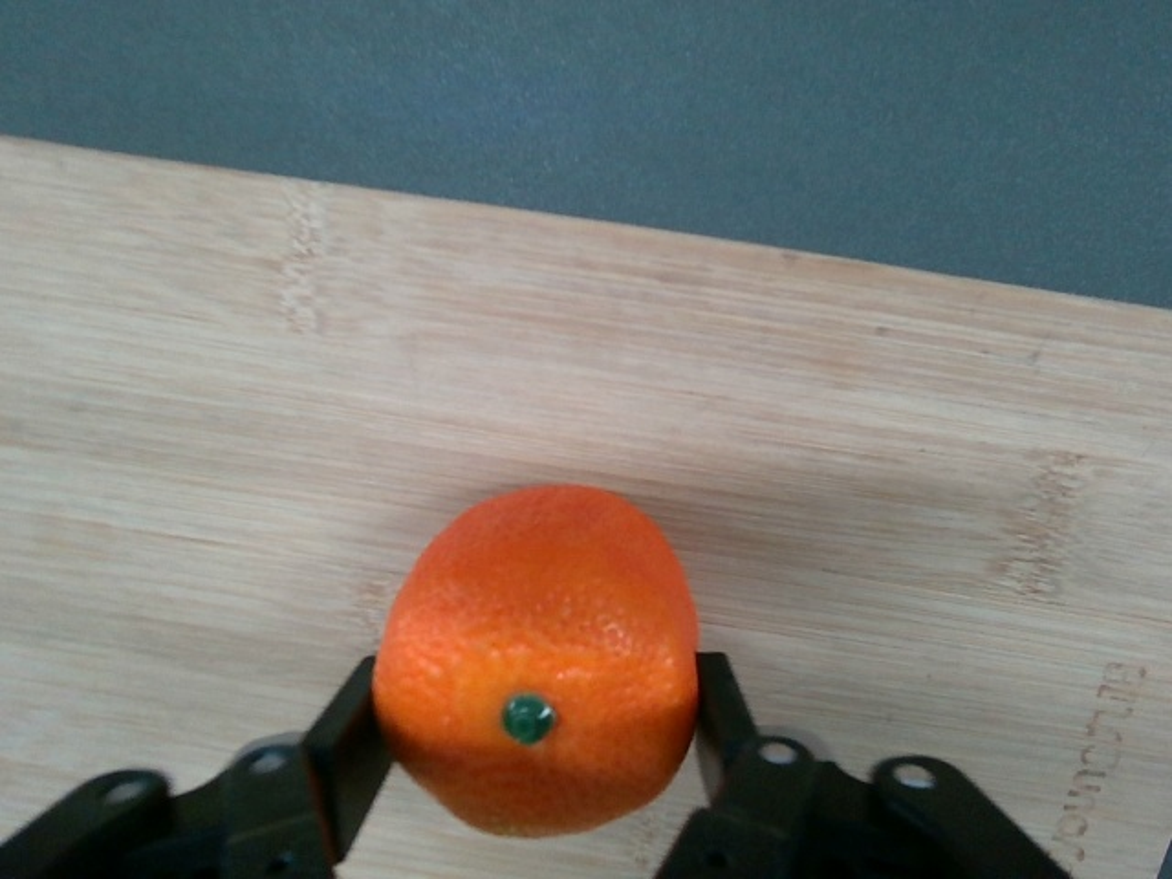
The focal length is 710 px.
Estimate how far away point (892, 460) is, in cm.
16.7
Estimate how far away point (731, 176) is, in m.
0.167
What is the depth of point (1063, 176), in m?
0.164
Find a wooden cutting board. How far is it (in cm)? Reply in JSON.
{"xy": [905, 471], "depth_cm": 16.7}
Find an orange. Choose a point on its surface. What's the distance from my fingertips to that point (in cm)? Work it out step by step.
Where the fingertips would meet: at (546, 715), depth ≈ 16.4 cm
Orange: at (535, 663), depth ≈ 12.2 cm
Forward = object depth - fingertip depth = 12.2 - 16.4 = -4.2 cm
Right of the fingertips ≈ 0.1 cm
Down from the fingertips ≈ -2.5 cm
Distance = sqrt(forward^2 + right^2 + down^2) = sqrt((-4.2)^2 + 0.1^2 + (-2.5)^2) = 4.9 cm
